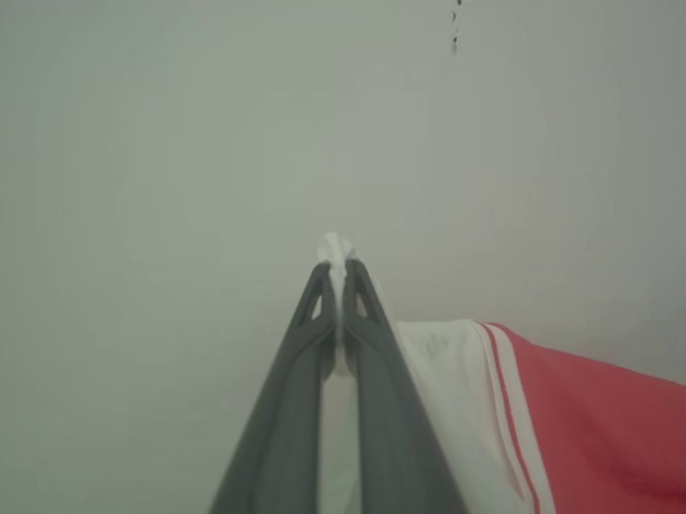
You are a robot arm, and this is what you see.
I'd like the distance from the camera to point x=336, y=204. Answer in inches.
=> 13.0 inches
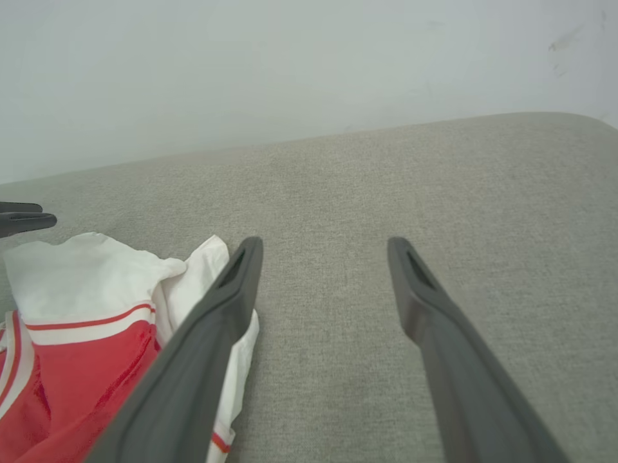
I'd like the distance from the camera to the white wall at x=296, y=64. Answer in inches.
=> 20.5 inches
